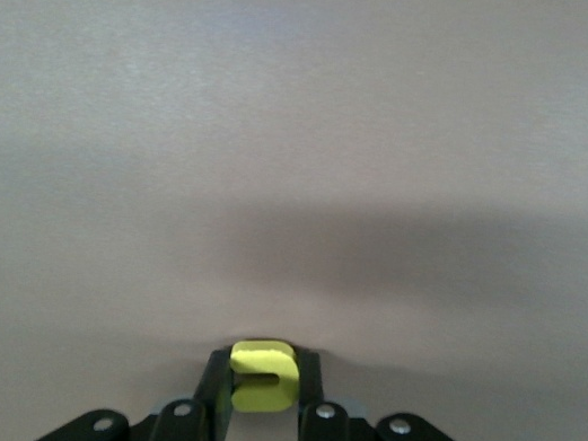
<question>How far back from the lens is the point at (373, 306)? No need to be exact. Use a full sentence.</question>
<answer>The point at (373, 306) lies at roughly 16 cm from the camera.</answer>
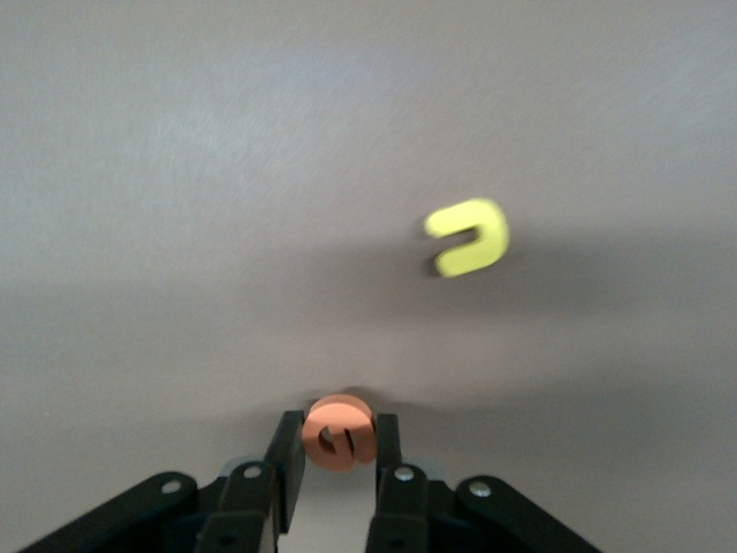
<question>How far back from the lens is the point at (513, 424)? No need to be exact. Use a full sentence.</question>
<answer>The point at (513, 424) lies at roughly 17 cm from the camera.</answer>
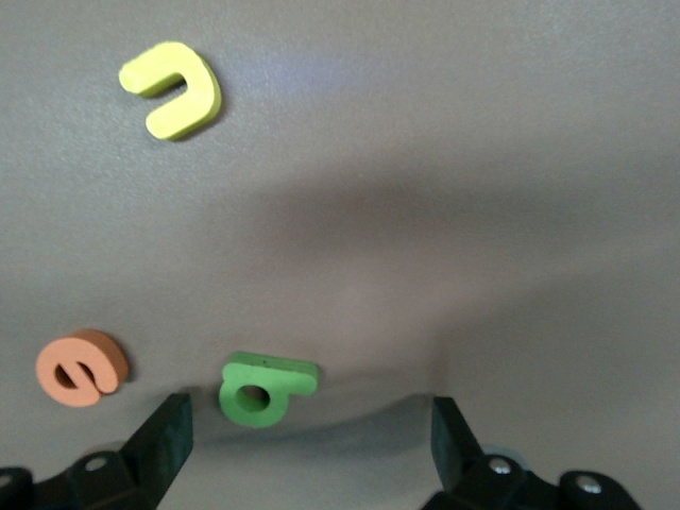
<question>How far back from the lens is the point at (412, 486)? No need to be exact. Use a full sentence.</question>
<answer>The point at (412, 486) lies at roughly 16 cm from the camera.</answer>
